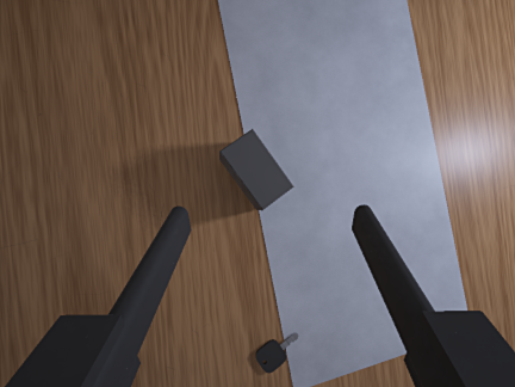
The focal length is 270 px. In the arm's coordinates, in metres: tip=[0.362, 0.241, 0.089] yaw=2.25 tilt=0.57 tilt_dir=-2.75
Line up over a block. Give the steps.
Block: pixel (255, 170)
Spot straight below the gripper: (251, 215)
Error right in the image ≈ -0.001 m
Error up in the image ≈ 0.039 m
Image right, in the arm's axes = (cos(yaw), sin(yaw)) = (cos(2.25), sin(2.25)) = (-0.628, 0.778)
Image up, in the arm's axes = (-sin(yaw), cos(yaw)) = (-0.778, -0.628)
Move = error right · image right + error up · image up = -0.001 · (-0.628, 0.778) + 0.039 · (-0.778, -0.628) = (-0.030, -0.025) m
New position = tip + move = (0.362, 0.241) + (-0.030, -0.025) = (0.332, 0.216) m
Length of the move = √((-0.030)² + (-0.025)²) = 0.039 m
Lined up already (within 0.02 m)? 0.039 ≥ 0.02, so no
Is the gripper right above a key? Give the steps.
Key: pixel (273, 354)
Spot straight below the gripper: (251, 215)
Error right in the image ≈ 0.021 m
Error up in the image ≈ -0.136 m
Image right, in the arm's axes = (cos(yaw), sin(yaw)) = (cos(2.25), sin(2.25)) = (-0.628, 0.778)
Image up, in the arm's axes = (-sin(yaw), cos(yaw)) = (-0.778, -0.628)
Move = error right · image right + error up · image up = 0.021 · (-0.628, 0.778) + (-0.136) · (-0.778, -0.628) = (0.093, 0.102) m
New position = tip + move = (0.362, 0.241) + (0.093, 0.102) = (0.455, 0.343) m
Length of the move = √(0.093² + 0.102²) = 0.138 m
Lined up (within 0.02 m)? 0.138 ≥ 0.02, so no
